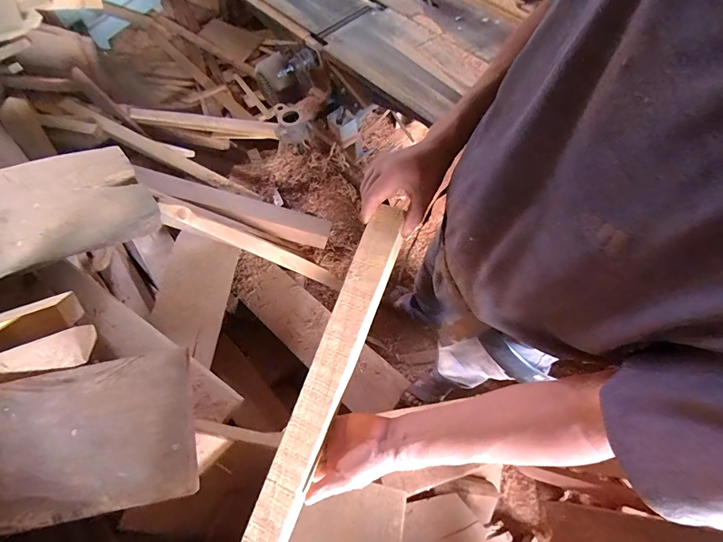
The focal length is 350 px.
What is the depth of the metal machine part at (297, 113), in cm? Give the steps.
Endpoints: (309, 89), (309, 141)
Actual size ≈ 16.9 cm
Apparent size = 141 − 89 = 52 px
Depth = focal length × actual size ÷ apparent size = 350 × 16.9 ÷ 52 = 113.7 cm
